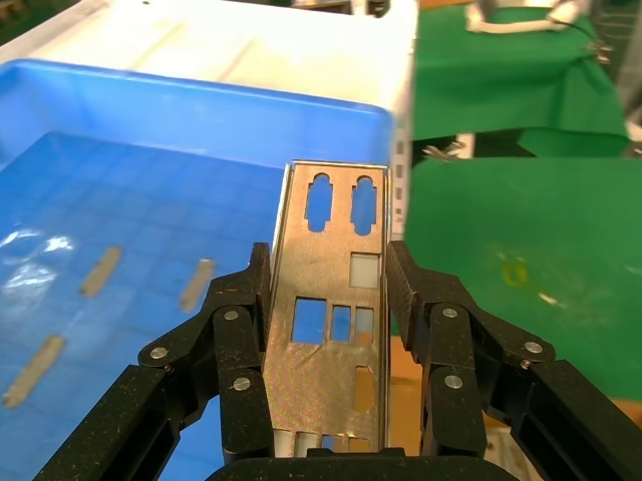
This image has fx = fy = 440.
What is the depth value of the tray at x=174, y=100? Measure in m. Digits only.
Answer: 0.352
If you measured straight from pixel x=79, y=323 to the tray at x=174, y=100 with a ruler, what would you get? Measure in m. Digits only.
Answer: 0.190
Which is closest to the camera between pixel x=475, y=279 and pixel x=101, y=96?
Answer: pixel x=101, y=96
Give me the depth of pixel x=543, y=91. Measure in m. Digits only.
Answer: 1.208
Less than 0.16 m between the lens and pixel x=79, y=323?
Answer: no
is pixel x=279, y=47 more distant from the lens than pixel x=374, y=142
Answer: yes
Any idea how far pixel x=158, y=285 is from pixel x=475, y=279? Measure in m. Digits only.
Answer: 0.458
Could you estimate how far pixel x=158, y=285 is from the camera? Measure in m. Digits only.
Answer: 0.289
